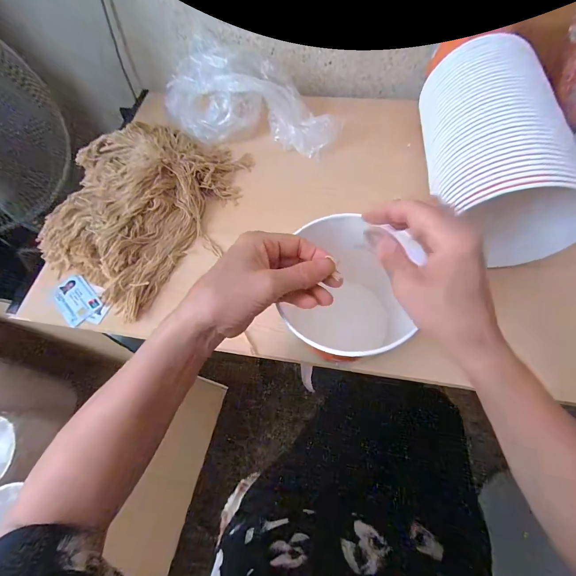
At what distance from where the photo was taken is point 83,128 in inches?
30.59

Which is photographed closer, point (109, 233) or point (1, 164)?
point (109, 233)

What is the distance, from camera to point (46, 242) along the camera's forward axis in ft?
1.62

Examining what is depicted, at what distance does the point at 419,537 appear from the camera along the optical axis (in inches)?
15.93

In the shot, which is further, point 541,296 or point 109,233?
point 541,296

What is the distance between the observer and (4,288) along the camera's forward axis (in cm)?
78.2

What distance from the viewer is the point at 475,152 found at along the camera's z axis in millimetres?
410

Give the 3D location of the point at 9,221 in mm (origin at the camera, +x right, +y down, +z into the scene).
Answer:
(-673, -161, 719)

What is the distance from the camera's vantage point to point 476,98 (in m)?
0.44

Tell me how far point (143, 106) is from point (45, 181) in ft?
1.04

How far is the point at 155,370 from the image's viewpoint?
23.6 cm

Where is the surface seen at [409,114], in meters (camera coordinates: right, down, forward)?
(0.229, -0.326, 0.558)

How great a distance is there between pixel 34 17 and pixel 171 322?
835mm

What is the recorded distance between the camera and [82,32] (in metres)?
0.69

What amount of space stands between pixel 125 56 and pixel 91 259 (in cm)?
52.7

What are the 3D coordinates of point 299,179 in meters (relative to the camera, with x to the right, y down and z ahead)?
(0.022, -0.207, 0.566)

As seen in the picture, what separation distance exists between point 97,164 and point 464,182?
2.068 feet

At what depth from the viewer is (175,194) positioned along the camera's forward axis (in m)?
0.51

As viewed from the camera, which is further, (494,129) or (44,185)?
(44,185)

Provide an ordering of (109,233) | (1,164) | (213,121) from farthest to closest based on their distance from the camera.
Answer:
(1,164), (213,121), (109,233)

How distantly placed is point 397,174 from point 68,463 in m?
0.62

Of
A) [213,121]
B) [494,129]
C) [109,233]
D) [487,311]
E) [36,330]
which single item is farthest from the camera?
[36,330]

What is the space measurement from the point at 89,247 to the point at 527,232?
63.7cm
